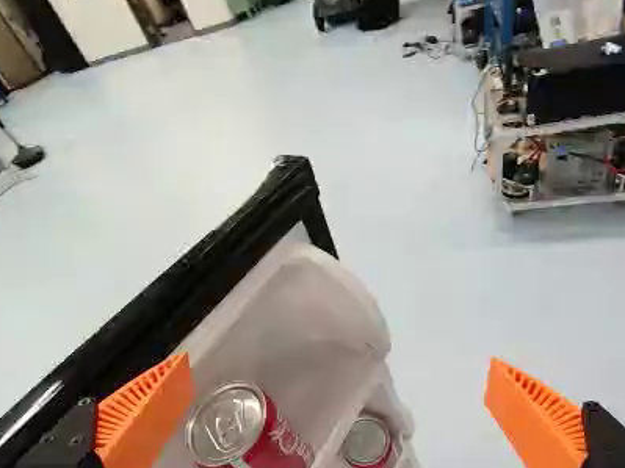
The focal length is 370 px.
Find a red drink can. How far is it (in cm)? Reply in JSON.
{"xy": [370, 454], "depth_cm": 41.9}
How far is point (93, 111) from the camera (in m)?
4.163
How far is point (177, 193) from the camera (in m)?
2.177
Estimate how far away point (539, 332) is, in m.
1.015
